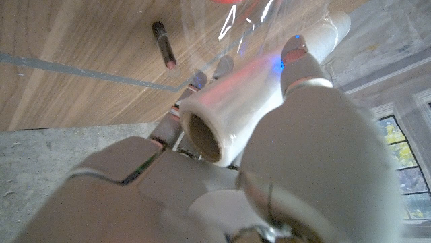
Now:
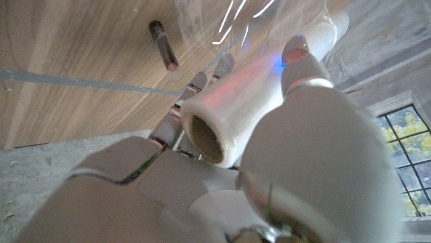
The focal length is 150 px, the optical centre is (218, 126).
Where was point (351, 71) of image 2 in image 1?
[340, 80]
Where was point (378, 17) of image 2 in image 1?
[367, 32]
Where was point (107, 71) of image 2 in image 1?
[111, 64]
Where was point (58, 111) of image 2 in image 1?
[62, 97]
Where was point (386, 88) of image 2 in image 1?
[371, 98]
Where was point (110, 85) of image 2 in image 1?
[113, 77]
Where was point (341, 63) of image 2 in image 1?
[332, 72]
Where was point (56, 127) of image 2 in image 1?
[58, 113]
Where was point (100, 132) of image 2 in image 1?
[98, 121]
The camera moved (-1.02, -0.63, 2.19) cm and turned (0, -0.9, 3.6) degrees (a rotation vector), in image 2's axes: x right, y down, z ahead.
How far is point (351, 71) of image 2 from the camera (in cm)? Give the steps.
Match in image 1: (340, 80)
Lens distortion: small
With the camera's turn undone = (340, 80) rotated by (0, 0.9, -3.6) degrees = (341, 72)
Disparity in x = 341 - 351 = -10 px
Pixels from centre = 341 - 218 = 123 px
Depth = (focal length * move right - pixels from centre * move ahead) / disparity = (150 * (-1.02) - 123 * 2.19) / (-10) = (-153 - 269.37) / (-10) = -422.37 / (-10) = 42.2 cm
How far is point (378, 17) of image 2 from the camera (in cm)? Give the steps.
Match in image 1: (367, 32)
Lens distortion: small, but non-square pixels can throw off triangulation
Depth by eye ≈ 39.1 cm
